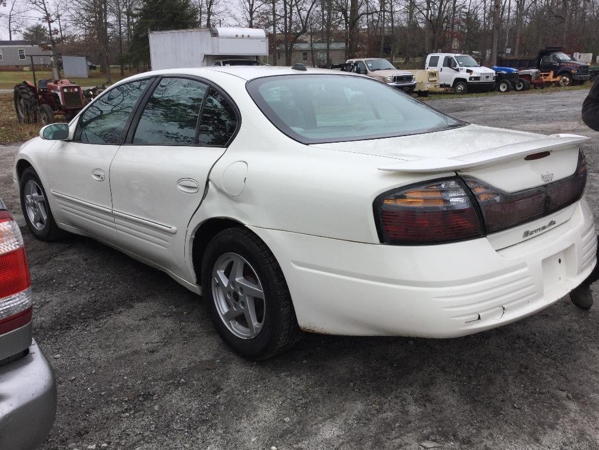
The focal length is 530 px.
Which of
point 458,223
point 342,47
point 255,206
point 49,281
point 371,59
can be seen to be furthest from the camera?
point 342,47

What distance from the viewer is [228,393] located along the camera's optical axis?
2578mm

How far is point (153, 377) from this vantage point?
2728mm

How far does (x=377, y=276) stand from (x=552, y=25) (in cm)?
6309

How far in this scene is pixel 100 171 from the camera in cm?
365

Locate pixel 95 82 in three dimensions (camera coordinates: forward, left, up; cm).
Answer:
(4274, 1640, 1147)

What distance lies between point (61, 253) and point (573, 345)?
3.92m

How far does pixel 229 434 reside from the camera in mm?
2295

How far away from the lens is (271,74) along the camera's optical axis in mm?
3217

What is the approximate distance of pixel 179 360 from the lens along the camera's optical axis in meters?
2.88

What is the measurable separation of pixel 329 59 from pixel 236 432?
45.6 metres

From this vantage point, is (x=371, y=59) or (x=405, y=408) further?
(x=371, y=59)

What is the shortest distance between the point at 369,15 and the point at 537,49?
2107 centimetres

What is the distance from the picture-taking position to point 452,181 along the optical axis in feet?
7.02

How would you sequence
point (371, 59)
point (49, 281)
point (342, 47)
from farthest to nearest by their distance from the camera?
point (342, 47)
point (371, 59)
point (49, 281)

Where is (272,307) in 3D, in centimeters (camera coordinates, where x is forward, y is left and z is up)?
(257, 13, -40)

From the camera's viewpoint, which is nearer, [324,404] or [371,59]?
[324,404]

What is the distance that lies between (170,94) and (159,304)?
139 centimetres

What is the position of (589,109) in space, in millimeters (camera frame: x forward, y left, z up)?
(3100, -1693, 675)

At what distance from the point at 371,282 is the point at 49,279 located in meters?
2.86

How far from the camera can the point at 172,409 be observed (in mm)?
2472

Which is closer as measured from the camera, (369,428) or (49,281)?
(369,428)

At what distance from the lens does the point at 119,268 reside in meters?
4.24
